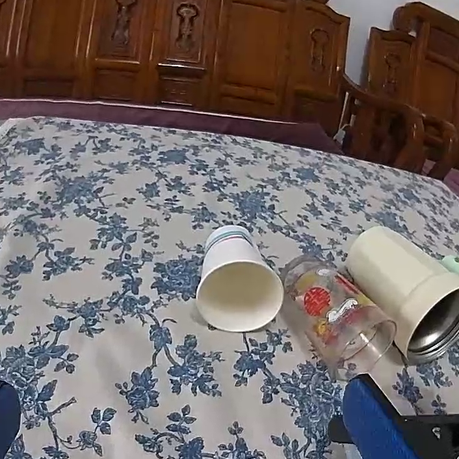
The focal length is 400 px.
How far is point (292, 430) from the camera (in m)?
0.263
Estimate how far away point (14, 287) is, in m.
0.336
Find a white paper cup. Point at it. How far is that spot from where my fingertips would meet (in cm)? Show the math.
Where the fingertips would meet: at (182, 372), depth ≈ 13.1 cm
White paper cup: at (240, 294), depth ≈ 32.4 cm
Ahead = object depth - fingertip depth = 32.4 - 13.1 = 19.3 cm
Right of the fingertips ≈ 4.7 cm
Down from the fingertips ≈ -1.4 cm
Total distance = √(ahead² + right² + down²) = √(19.3² + 4.7² + (-1.4)²) = 19.9 cm
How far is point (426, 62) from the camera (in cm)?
123.3
